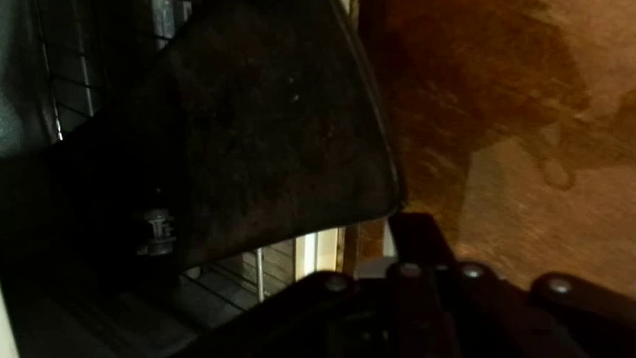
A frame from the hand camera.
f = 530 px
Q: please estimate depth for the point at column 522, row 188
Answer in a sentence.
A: The point at column 522, row 188 appears at a camera distance of 9.6 in.
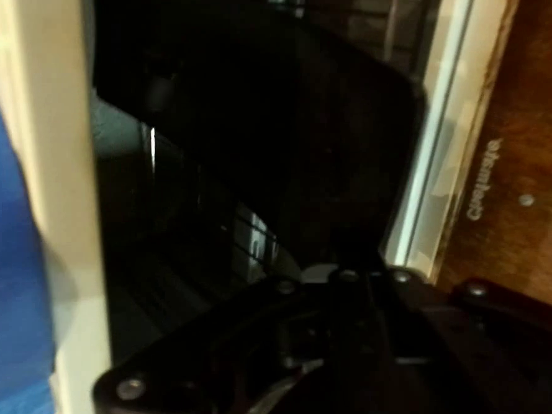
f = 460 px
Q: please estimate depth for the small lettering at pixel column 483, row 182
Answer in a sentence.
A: The small lettering at pixel column 483, row 182 appears at a camera distance of 8.0 in.
